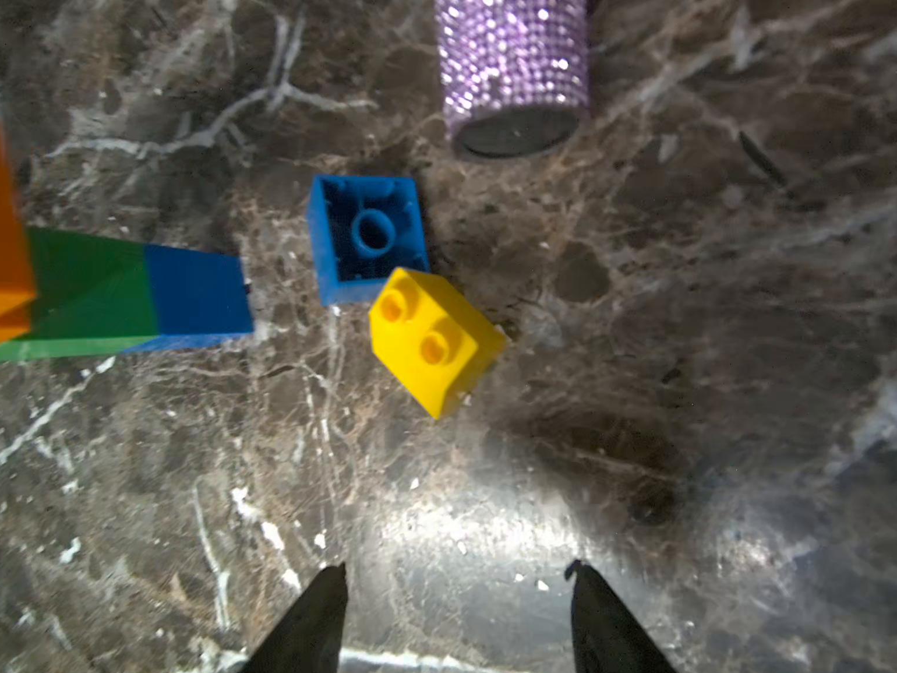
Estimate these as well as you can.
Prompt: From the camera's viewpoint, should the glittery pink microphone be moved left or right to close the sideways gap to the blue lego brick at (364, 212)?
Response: left

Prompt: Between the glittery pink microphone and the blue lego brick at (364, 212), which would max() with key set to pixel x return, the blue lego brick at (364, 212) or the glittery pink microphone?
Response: the glittery pink microphone

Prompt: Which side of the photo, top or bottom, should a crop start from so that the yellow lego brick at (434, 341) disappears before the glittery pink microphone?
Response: bottom

